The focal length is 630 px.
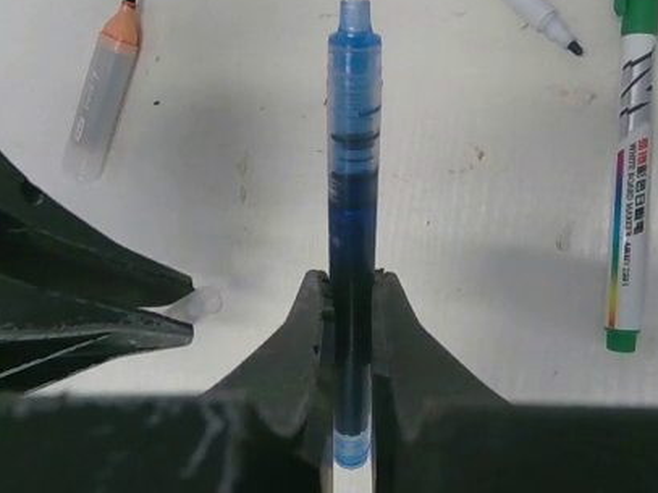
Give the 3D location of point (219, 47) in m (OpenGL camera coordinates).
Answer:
(-0.052, 0.095, -0.297)

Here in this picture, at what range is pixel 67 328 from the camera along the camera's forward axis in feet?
0.656

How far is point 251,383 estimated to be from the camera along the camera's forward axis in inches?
3.30

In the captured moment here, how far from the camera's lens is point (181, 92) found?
1.023 ft

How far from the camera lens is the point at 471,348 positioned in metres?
0.230

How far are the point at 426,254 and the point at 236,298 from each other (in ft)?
0.324

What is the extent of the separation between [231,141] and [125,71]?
81mm

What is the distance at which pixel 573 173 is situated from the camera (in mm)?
207

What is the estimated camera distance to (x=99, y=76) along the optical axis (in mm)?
326

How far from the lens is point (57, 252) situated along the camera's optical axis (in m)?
0.206

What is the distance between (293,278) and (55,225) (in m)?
0.103

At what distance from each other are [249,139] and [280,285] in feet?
0.223

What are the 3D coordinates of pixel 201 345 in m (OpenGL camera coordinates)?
(-0.061, -0.047, -0.309)

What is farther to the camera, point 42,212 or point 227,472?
point 42,212

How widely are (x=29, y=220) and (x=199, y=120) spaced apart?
0.413 feet

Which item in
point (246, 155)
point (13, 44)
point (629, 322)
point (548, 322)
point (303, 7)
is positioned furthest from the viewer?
point (13, 44)

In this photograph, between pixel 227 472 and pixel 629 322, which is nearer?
pixel 227 472

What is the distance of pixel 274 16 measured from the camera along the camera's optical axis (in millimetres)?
278

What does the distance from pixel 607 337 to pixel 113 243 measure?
16.9 cm

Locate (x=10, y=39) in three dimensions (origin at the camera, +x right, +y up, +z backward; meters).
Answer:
(-0.200, 0.131, -0.398)

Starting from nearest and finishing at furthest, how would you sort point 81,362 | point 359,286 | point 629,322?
point 359,286, point 629,322, point 81,362

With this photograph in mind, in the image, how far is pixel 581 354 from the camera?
20.8 cm

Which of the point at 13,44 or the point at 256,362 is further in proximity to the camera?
the point at 13,44
